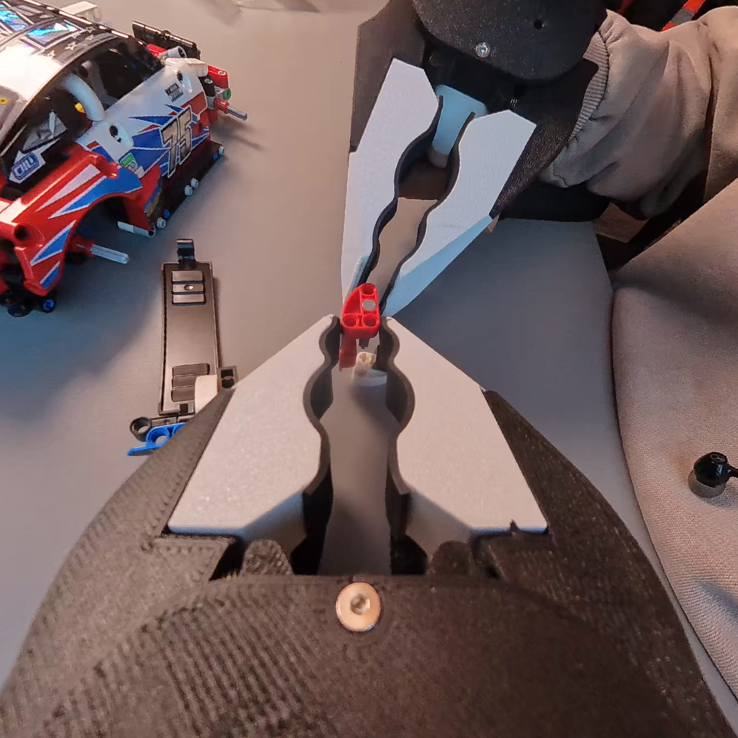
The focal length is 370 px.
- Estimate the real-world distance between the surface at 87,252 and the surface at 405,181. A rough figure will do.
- It's about 6 in.
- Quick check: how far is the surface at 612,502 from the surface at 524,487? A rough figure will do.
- Roughly 6 in in a straight line.
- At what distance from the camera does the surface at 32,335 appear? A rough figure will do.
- Close to 6 in.
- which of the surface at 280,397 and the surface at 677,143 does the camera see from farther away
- The surface at 677,143, I'd say.
